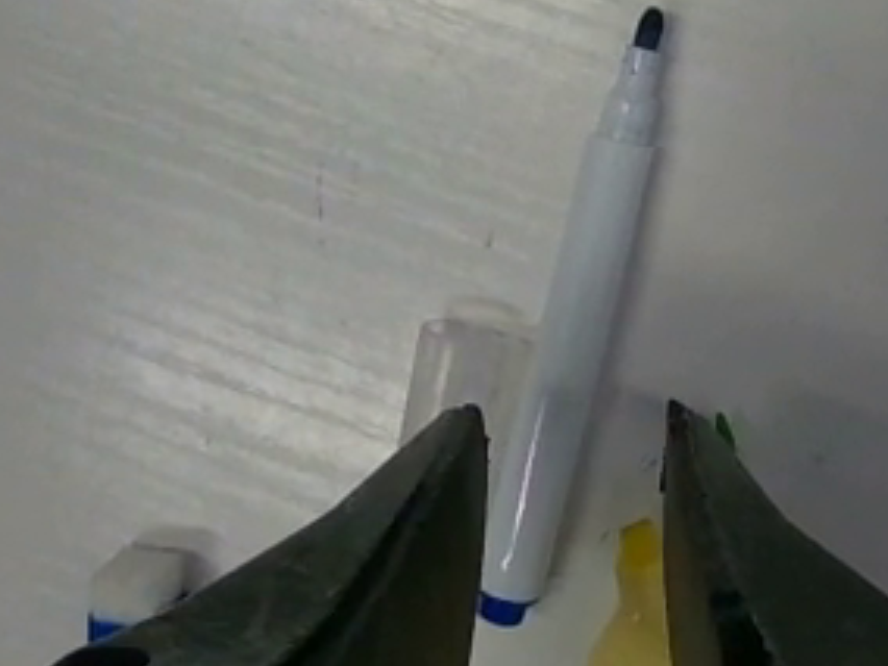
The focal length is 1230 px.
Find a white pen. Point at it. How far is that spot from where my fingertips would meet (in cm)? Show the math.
Where the fingertips would meet: at (568, 444), depth ≈ 14.9 cm
White pen: at (576, 326), depth ≈ 17.0 cm
Forward = object depth − fingertip depth = 17.0 − 14.9 = 2.1 cm
Right of the fingertips ≈ 0.0 cm
Down from the fingertips ≈ -1.4 cm
Straight-line distance = √(forward² + right² + down²) = √(2.1² + 0.0² + (-1.4)²) = 2.5 cm
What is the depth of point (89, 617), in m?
0.18
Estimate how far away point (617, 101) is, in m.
0.16
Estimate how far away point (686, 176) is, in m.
0.17
